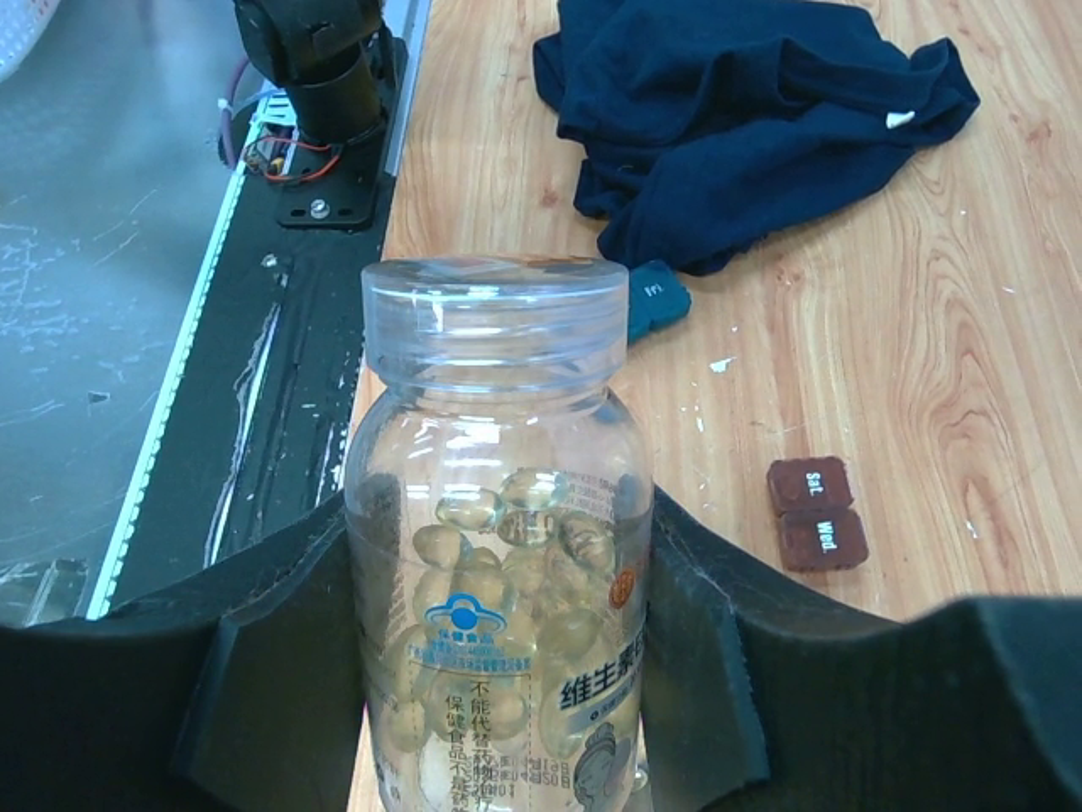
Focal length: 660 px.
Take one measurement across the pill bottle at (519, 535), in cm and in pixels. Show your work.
True size: about 4.4 cm
Edge pixels: (350, 535), (648, 535)
Apparent size = 648 - 350 = 298 px
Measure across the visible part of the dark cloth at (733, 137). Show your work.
True size: about 27.9 cm
Edge pixels: (560, 137), (952, 137)
Apparent size = 952 - 560 = 392 px
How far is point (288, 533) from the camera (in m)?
0.103
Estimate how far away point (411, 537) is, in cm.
8.8
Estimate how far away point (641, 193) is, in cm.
40.3
